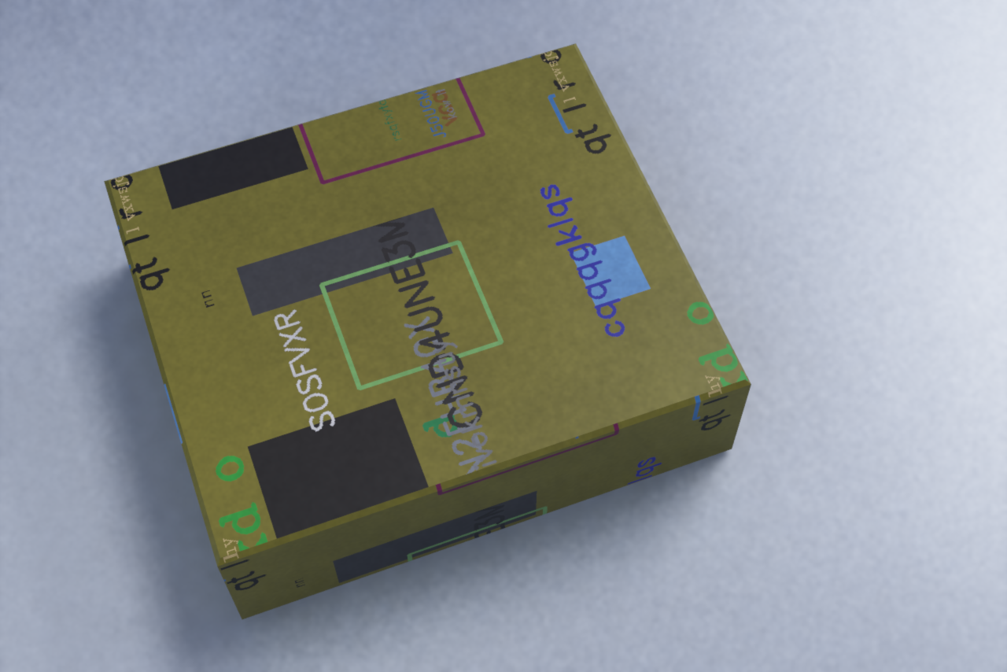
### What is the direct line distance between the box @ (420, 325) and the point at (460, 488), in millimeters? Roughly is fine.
~28 millimetres

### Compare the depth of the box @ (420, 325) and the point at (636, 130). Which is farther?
The point at (636, 130)

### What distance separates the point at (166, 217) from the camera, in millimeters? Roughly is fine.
~252 millimetres

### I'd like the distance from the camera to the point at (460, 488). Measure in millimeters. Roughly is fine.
~230 millimetres

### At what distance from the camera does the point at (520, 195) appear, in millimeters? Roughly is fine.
~254 millimetres

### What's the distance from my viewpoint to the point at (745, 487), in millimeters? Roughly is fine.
~255 millimetres

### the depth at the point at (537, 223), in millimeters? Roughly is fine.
~252 millimetres

